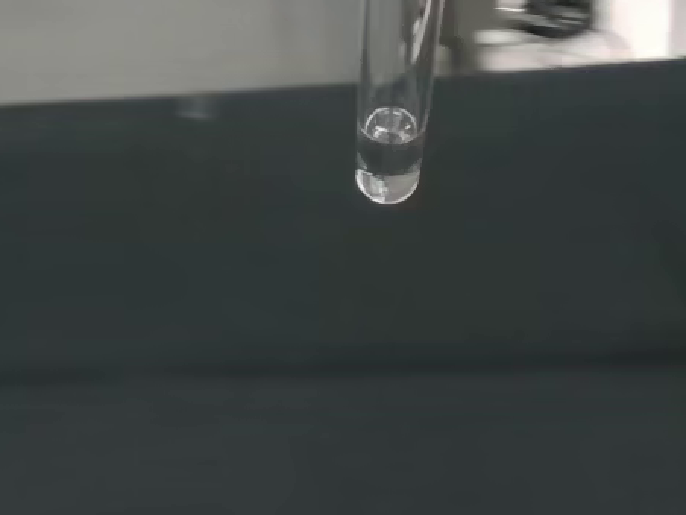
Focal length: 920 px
Operator: Is the surface at (436, 426) located more distant from the camera compared to the surface at (202, 193)? Write 1 for yes and 0 for no.
Robot: 0
Operator: The surface at (56, 423) is less than 20 cm from camera, true? Write 1 for yes and 0 for no.
Robot: 0
Operator: Of the surface at (522, 58) and the surface at (28, 281), which is a longer way from the camera? Use a full sentence.
Robot: Measured from the camera, the farther of the surface at (522, 58) and the surface at (28, 281) is the surface at (522, 58).
Operator: Is the surface at (528, 242) less than 150 cm away from where the picture was taken? Write 1 for yes and 0 for no.
Robot: 1
Operator: please estimate depth for the surface at (232, 477)
Use a full sentence.
Robot: The surface at (232, 477) lies at roughly 51.4 cm from the camera.
Operator: Compute the norm of the vector from the surface at (528, 242) to the surface at (436, 426). Use a full sentence.
Robot: The real-world distance between the surface at (528, 242) and the surface at (436, 426) is approximately 17.5 cm.
Operator: what's the real distance the surface at (232, 477) to the surface at (522, 58)
Use a full sentence.
Robot: Measured point to point, the surface at (232, 477) and the surface at (522, 58) are 203.3 cm apart.
